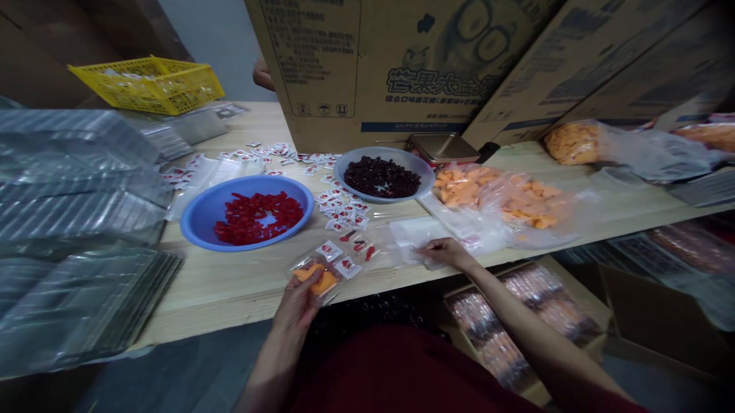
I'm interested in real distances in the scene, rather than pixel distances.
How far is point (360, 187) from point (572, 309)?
912 millimetres

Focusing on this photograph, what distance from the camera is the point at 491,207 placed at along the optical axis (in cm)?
48.9

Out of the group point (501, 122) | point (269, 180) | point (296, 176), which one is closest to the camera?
point (269, 180)

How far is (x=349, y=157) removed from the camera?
1.996 ft

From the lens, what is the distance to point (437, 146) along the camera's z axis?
0.760 m

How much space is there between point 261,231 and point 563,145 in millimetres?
1325

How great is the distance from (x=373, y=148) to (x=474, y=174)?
378mm

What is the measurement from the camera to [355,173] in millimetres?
578

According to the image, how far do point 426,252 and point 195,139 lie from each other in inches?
36.02

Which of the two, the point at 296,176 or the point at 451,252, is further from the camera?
the point at 296,176

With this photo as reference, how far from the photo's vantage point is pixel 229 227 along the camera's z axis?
1.433 ft

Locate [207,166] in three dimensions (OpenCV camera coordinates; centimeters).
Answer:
(-50.8, -16.0, 55.8)

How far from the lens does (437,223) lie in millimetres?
545

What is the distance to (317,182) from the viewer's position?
604 millimetres

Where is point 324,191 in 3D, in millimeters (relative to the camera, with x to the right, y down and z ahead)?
(-151, -57, 575)

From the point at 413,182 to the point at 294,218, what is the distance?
15.73 inches

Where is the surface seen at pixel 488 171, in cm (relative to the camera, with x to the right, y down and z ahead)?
(42.7, -16.1, 65.7)

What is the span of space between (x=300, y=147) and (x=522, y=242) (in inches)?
30.81

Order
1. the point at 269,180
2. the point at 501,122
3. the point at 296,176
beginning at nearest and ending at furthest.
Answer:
the point at 269,180, the point at 296,176, the point at 501,122

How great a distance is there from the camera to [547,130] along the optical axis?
907 mm

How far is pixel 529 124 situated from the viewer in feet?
2.581

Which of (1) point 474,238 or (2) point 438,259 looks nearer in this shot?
(2) point 438,259

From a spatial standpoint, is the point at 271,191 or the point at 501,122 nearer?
the point at 271,191
